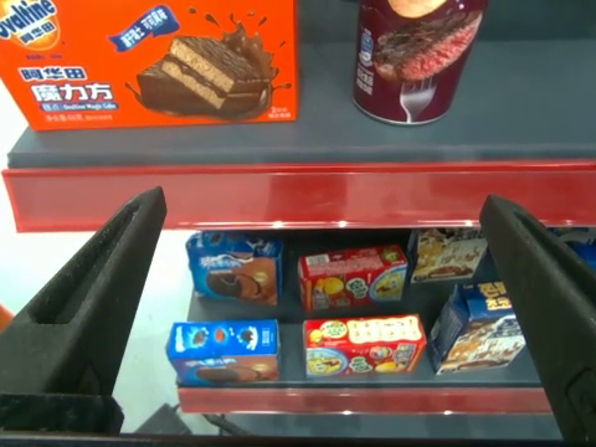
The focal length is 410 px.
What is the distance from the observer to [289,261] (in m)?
0.607

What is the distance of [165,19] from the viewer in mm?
211

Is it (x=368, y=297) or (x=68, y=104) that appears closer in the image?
(x=68, y=104)

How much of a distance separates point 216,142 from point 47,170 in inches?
4.01

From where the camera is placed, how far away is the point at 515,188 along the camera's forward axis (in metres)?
0.238

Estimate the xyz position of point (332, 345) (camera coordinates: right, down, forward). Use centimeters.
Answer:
(4.1, 14.6, 48.3)

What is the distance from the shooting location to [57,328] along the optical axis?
76 mm

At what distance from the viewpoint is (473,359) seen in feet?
1.673

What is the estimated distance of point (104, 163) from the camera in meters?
0.246

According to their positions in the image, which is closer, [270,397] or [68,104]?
[68,104]

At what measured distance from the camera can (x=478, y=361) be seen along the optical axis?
0.517 meters

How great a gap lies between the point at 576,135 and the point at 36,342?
0.284 metres

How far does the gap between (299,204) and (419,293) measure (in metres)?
0.423

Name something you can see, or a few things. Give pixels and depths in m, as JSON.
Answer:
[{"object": "orange box", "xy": [142, 56], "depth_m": 0.225}]

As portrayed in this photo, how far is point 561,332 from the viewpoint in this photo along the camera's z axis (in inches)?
3.43

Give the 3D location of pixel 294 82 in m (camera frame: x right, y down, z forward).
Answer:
(-0.002, -0.083, 0.240)

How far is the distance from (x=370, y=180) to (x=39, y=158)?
20.1 centimetres

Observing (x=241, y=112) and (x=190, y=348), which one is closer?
(x=241, y=112)
